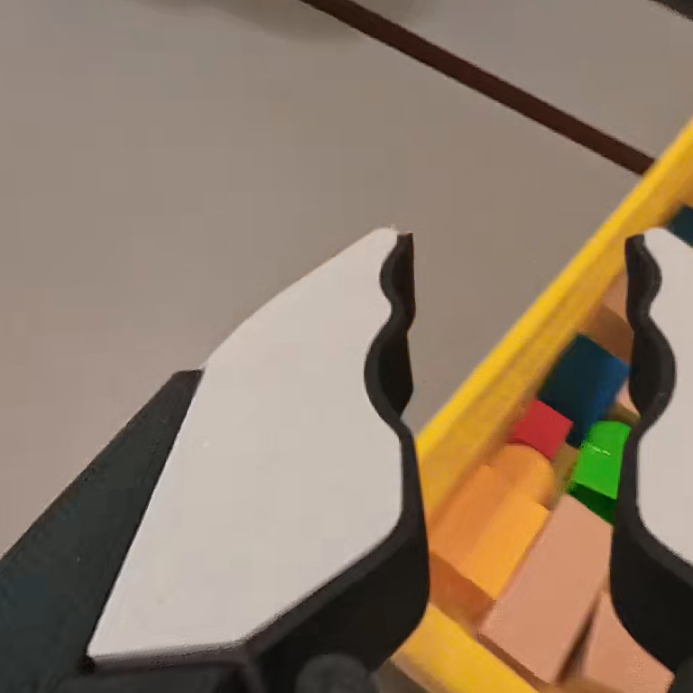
range the spot at pixel (496,530) to the spot at pixel (600,374) (m): 0.08
range the spot at pixel (516,352) to the spot at pixel (576,21) (m): 0.35
range the spot at pixel (423,609) to the spot at pixel (8,451) (m): 0.26
range to the spot at pixel (576,21) (m): 0.46
front-most of the spot at pixel (207,87), the spot at pixel (8,451): spot at pixel (8,451)
the spot at pixel (496,530) depth (m): 0.26
nearer to lens (the spot at pixel (516,352) / the spot at pixel (600,374)): spot at pixel (516,352)
